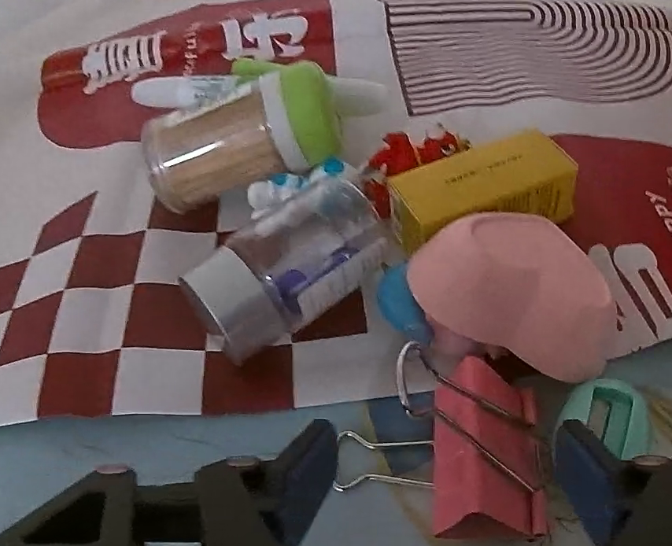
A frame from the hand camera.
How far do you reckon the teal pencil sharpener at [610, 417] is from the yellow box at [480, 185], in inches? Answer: Around 3.9 inches.
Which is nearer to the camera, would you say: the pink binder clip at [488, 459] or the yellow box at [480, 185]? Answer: The pink binder clip.
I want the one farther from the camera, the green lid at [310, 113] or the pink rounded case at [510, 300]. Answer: The green lid.
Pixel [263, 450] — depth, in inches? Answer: Around 7.4 inches.
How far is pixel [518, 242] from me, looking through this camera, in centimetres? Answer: Around 18.9 centimetres.
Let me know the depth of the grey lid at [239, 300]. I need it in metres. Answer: Around 0.190 metres.
